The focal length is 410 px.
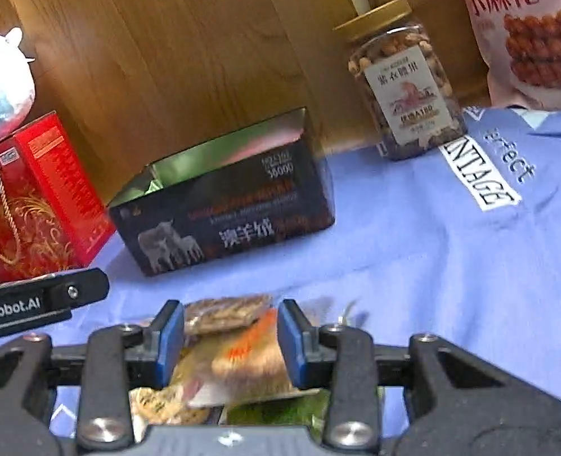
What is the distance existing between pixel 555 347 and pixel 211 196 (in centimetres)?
28.7

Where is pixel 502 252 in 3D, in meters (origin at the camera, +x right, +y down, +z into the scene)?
(0.143, 0.017, 0.242)

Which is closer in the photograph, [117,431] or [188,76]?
[117,431]

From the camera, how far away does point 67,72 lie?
489 mm

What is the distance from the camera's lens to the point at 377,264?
28.9cm

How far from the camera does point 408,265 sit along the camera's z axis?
272 mm

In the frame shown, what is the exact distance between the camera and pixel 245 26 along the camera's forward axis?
0.456 metres

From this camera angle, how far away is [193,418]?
8.63 inches

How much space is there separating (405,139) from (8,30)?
0.544m

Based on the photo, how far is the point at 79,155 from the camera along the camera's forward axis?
1.828 ft

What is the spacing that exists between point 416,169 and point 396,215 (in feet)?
0.255

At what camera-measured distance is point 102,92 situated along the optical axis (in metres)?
0.505

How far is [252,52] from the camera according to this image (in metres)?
0.475

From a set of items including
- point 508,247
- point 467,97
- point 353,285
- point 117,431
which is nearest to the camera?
point 117,431

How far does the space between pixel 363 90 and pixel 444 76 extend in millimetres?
87

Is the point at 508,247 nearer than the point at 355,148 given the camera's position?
Yes

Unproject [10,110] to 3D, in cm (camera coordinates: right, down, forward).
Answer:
(-32.7, -14.4, 42.4)

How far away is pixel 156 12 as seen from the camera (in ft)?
1.461

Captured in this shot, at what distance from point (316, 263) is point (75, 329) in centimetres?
23.5

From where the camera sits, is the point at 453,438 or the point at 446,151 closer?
the point at 453,438

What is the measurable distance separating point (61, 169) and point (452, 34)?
0.515m

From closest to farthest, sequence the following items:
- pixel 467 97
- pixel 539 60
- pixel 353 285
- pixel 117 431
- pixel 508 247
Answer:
pixel 117 431 → pixel 508 247 → pixel 353 285 → pixel 539 60 → pixel 467 97

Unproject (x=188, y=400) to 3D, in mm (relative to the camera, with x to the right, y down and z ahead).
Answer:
(-50, 100, 224)
